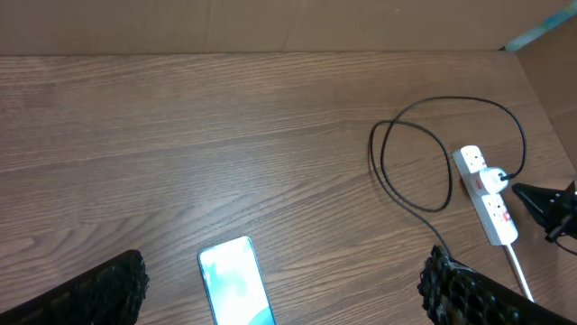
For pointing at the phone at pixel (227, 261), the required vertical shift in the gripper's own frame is down.
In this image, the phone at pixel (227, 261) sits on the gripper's left.
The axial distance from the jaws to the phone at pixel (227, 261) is 23.6 cm.
